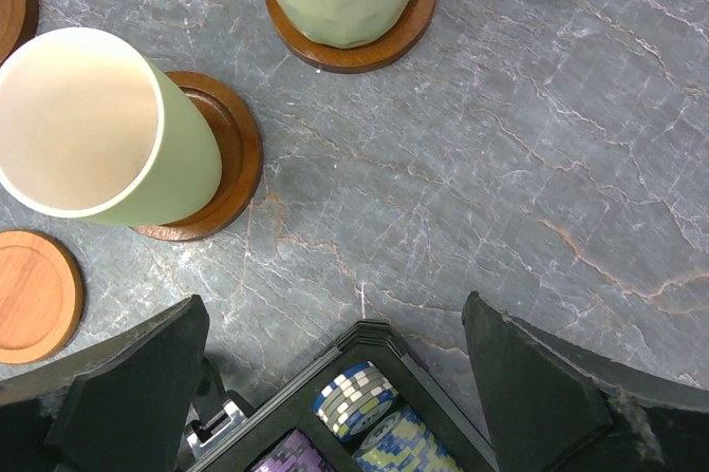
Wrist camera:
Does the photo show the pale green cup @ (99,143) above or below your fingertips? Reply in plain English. In the photo, the pale green cup @ (99,143) is above the fingertips.
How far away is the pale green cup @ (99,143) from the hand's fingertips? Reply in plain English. roughly 7.2 inches
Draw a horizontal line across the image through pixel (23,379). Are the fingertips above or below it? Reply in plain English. The fingertips appear above pixel (23,379) in the image.
